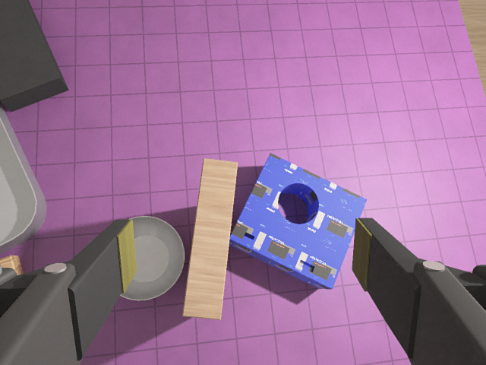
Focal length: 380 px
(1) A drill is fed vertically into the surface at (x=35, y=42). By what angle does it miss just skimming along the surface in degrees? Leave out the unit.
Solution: 90
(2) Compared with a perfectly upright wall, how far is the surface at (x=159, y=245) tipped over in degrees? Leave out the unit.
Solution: 88
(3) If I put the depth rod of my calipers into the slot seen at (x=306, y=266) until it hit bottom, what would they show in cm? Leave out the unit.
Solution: 0.5
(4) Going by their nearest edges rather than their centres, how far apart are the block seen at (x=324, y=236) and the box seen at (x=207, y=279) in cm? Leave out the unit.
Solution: 0.6
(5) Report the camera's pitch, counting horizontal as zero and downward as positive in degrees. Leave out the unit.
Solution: 74
